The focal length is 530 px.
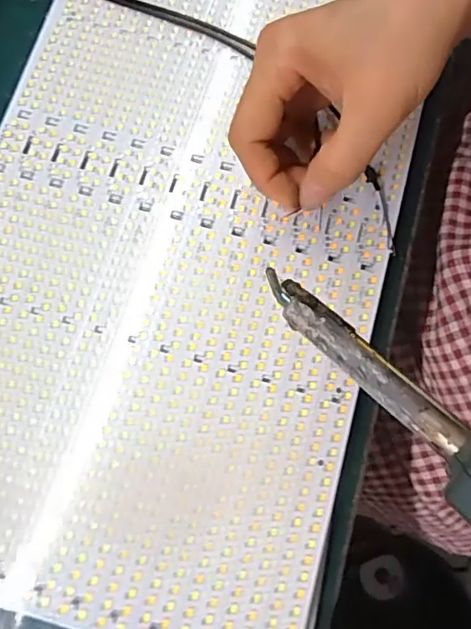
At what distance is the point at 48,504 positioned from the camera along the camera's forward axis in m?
0.27

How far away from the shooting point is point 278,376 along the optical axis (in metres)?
0.27

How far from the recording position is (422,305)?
36.6 centimetres

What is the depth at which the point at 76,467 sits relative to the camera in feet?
0.89

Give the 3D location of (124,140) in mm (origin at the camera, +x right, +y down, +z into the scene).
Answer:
(-63, -106, 301)

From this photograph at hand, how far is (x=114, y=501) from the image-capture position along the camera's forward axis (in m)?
0.27

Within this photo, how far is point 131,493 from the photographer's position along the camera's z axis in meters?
0.27

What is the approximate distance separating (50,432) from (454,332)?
0.24 metres

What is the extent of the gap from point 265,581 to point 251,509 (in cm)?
3.0

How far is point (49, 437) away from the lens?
27.3cm

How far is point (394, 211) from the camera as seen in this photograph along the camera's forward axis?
28.1 centimetres

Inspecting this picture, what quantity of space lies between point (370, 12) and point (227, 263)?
14.0 cm

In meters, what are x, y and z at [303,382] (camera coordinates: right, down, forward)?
(0.036, 0.029, 0.270)

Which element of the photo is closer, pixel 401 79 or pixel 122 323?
pixel 401 79

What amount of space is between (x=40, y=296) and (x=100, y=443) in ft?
0.27

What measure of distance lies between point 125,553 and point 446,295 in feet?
0.77

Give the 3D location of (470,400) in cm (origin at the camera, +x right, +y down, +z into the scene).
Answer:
(15.3, 5.0, 33.9)

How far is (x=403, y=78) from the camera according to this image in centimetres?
20.4

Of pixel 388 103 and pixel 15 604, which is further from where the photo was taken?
pixel 15 604

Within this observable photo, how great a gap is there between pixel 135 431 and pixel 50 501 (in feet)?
0.16
